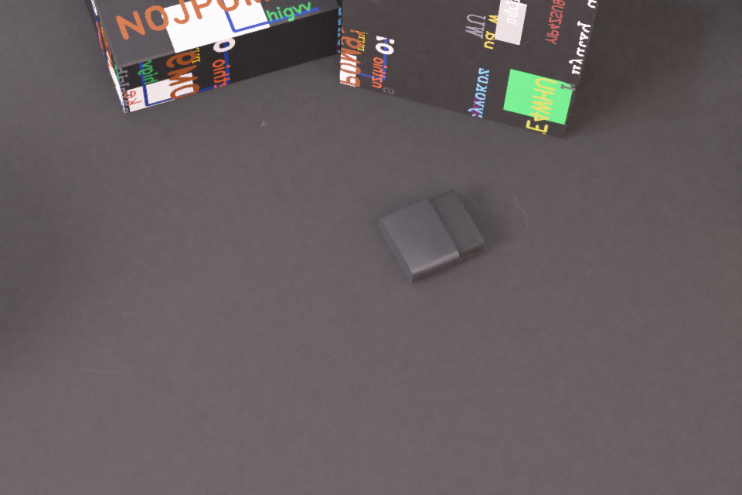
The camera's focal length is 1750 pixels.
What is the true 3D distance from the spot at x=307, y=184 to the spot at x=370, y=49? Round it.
0.05 m
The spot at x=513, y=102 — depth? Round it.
0.64 m
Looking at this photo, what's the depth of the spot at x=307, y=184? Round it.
0.64 m
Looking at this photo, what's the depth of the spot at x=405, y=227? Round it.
0.62 m
